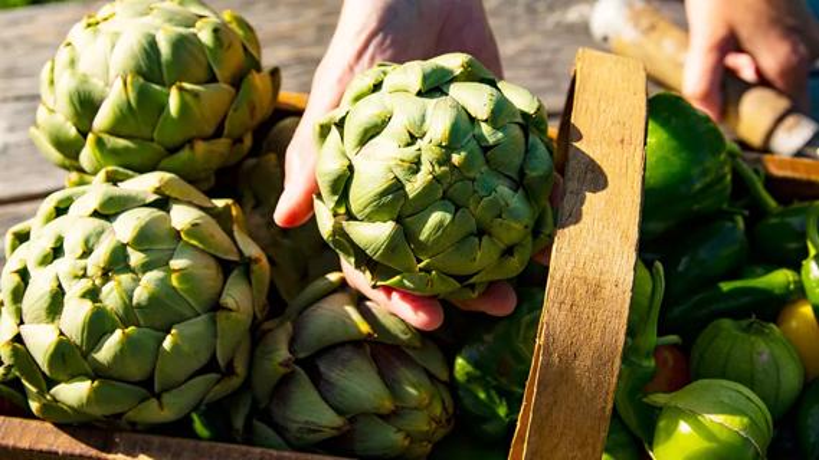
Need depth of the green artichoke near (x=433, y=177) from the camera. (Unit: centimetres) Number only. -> 66.8
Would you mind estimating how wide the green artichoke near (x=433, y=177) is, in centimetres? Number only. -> 10.0
